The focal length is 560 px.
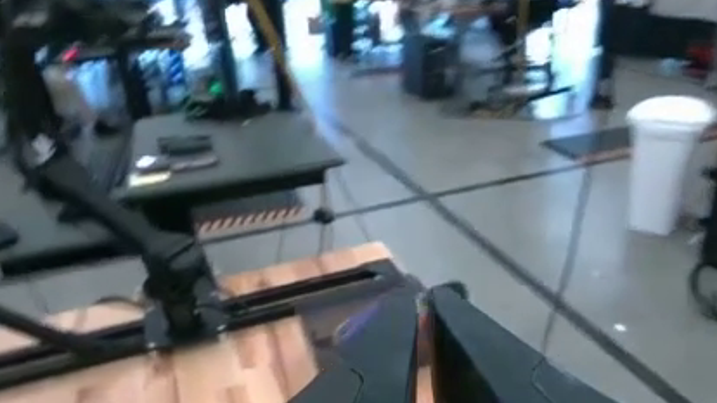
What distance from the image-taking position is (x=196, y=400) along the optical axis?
2.559ft

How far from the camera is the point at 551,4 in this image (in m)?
4.79

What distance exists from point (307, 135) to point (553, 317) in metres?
1.44

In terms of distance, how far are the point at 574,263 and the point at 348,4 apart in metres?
4.26

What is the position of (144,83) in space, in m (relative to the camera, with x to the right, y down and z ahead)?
(-1.377, -0.758, 3.655)

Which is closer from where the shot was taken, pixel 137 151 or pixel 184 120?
pixel 137 151

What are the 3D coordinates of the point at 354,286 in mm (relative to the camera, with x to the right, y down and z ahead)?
(-7, 150, 988)

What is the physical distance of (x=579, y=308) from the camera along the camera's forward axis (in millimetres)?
2333

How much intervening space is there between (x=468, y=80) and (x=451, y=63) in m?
0.25

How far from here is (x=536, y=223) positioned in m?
3.06

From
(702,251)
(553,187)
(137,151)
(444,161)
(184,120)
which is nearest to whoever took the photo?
(137,151)

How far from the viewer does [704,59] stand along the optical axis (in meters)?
5.55

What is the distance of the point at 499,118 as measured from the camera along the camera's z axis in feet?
16.03

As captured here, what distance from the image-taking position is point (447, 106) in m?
5.30

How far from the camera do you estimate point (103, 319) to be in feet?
3.19

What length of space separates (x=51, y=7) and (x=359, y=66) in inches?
228.40

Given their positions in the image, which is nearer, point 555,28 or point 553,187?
point 553,187

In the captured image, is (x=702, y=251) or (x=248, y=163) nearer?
(x=248, y=163)

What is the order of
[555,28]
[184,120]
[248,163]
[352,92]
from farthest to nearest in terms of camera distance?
[352,92] → [555,28] → [184,120] → [248,163]

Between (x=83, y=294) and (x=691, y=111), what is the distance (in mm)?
2986

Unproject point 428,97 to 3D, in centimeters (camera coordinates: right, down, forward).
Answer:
(69.5, -102.3, 554.0)

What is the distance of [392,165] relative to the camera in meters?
4.03

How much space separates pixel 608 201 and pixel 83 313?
301.6 cm
